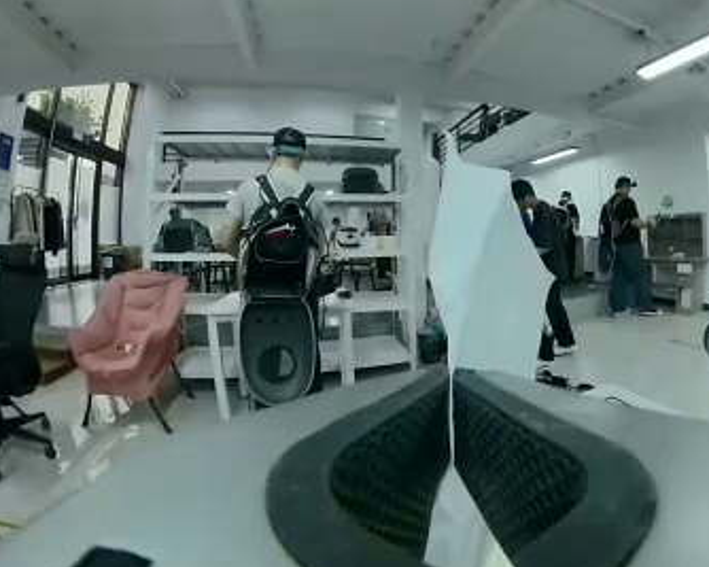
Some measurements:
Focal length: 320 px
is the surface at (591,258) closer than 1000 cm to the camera Yes.
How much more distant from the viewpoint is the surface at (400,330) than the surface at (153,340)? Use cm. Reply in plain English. Estimated 106 cm.
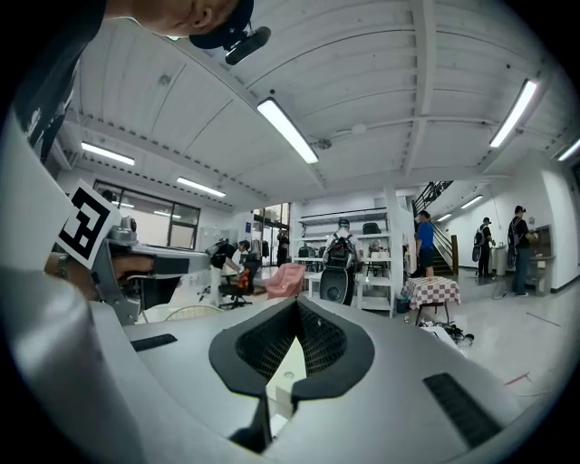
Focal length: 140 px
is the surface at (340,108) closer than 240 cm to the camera Yes.
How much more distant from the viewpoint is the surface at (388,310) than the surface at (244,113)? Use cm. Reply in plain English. Estimated 64 cm.
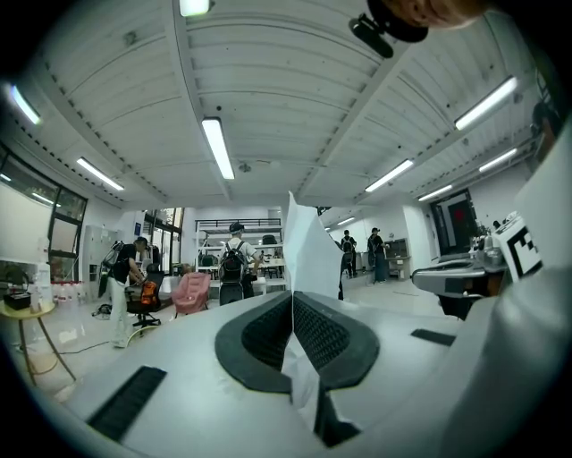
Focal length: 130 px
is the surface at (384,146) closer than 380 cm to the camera Yes.
